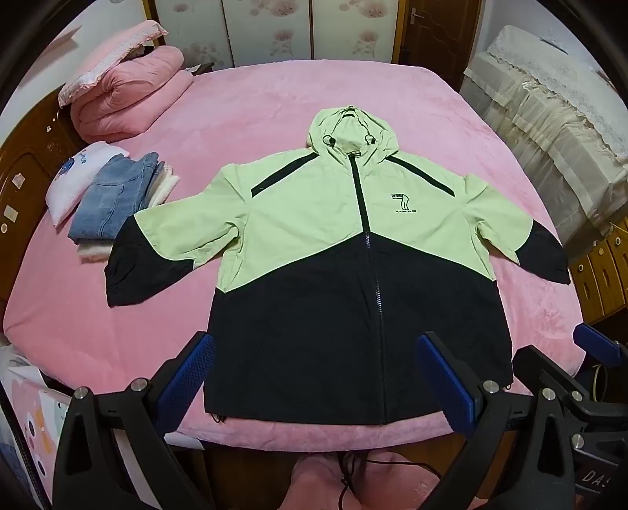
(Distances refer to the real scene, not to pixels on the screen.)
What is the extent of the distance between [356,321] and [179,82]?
147.2 cm

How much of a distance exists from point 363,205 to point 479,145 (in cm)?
57.2

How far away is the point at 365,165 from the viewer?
55.2 cm

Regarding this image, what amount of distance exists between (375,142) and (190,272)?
1.801 ft

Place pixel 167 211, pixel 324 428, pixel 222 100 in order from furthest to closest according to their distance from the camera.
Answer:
pixel 222 100 → pixel 167 211 → pixel 324 428

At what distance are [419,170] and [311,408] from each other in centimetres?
57.5

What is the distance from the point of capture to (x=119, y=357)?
36.5cm

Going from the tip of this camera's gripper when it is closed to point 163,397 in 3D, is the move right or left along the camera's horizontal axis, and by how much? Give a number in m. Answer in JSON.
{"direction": "left", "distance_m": 0.052}

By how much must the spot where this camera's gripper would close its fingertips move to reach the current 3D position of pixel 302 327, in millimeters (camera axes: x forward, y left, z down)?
(256, 17, 66)

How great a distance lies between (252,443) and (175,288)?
0.327m

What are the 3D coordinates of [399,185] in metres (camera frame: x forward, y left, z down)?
(0.526, -0.204, -0.188)

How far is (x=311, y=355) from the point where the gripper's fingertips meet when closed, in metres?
0.259

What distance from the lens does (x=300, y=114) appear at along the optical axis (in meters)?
0.711

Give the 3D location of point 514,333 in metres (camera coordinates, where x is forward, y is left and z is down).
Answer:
(0.353, -0.412, 0.138)

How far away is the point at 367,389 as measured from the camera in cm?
33.9

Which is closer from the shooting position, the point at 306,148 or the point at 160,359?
the point at 160,359

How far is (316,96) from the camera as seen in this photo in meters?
0.784

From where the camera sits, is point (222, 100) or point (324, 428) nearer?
point (324, 428)

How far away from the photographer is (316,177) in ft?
1.748

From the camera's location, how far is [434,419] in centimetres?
31.6

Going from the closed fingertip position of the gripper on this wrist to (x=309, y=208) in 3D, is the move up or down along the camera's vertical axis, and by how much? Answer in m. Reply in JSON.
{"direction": "up", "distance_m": 0.154}

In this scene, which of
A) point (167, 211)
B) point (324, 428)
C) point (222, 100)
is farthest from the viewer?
point (222, 100)

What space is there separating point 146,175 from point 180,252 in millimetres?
251

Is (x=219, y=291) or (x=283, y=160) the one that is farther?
(x=283, y=160)

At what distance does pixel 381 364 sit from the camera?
354 millimetres

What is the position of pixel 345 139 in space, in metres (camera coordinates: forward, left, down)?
(0.579, -0.087, -0.334)

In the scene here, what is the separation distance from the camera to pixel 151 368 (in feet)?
1.183
